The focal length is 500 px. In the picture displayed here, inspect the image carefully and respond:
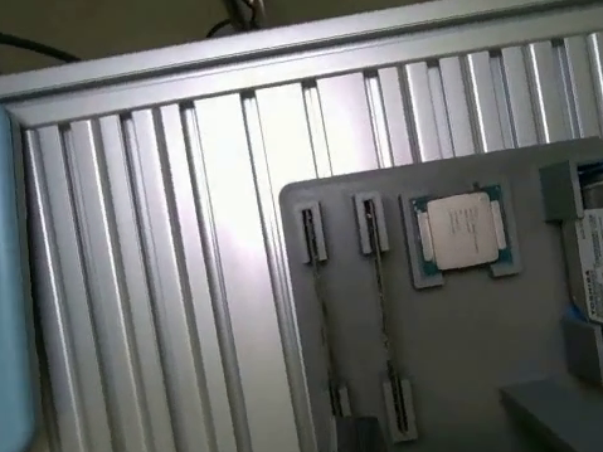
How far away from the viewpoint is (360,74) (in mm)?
317

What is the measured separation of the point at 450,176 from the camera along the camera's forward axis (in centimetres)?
30.3

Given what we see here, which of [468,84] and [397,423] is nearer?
[397,423]

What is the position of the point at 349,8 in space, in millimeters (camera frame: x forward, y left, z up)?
(1215, -117, 528)

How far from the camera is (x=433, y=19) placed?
31.4cm

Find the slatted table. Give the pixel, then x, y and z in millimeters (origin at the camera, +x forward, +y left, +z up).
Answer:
(191, 252), at (316, 69, -17)

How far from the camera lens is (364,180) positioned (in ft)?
1.005

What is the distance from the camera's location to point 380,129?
31.6 cm

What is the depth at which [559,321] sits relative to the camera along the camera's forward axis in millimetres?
297

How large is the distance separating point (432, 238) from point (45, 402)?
26.6 centimetres

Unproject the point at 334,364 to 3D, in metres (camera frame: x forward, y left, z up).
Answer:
(0.301, -0.020, -0.085)

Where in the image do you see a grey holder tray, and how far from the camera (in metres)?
(456, 353), 0.299 metres

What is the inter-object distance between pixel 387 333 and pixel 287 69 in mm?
177

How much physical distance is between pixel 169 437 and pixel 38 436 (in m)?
0.075

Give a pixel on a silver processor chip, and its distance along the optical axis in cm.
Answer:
(463, 232), 28.9 cm

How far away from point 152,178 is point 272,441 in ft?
0.603

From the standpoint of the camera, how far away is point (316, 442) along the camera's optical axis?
304 millimetres

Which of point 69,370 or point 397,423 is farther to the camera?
point 69,370

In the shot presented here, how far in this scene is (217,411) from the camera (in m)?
0.311

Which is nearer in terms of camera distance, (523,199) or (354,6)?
(523,199)
